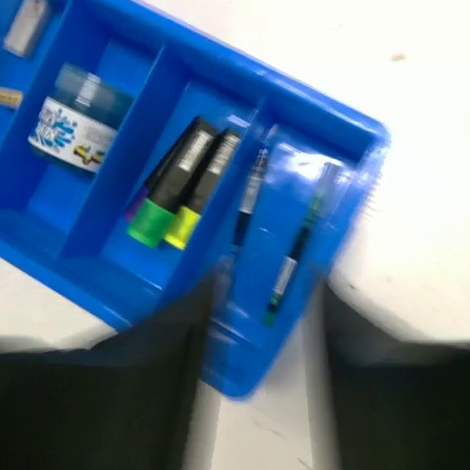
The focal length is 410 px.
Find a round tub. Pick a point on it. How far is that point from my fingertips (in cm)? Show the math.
Where the fingertips would meet: at (266, 269), depth ≈ 14.9 cm
Round tub: at (79, 128), depth ≈ 29.6 cm
Forward = object depth - fingertip depth = 29.6 - 14.9 = 14.7 cm
Right of the fingertips ≈ -14.2 cm
Down from the fingertips ≈ -8.5 cm
Distance = √(forward² + right² + down²) = √(14.7² + (-14.2)² + (-8.5)²) = 22.1 cm
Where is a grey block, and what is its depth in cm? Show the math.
Location: (27, 24)
Edges: (14, 17), (41, 31)
Size in the image = √((41 - 14)² + (31 - 17)²) = 30 px
True size ≈ 2.5 cm
Distance from the camera = focal length × true size / size in the image = 410 × 2.5 / 30 = 34.2 cm
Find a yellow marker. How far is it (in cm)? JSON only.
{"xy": [204, 186], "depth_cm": 33.2}
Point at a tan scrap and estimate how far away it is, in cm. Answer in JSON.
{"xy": [6, 97], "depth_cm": 34.6}
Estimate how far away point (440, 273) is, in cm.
33.0
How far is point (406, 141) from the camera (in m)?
0.333
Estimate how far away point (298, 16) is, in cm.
34.3
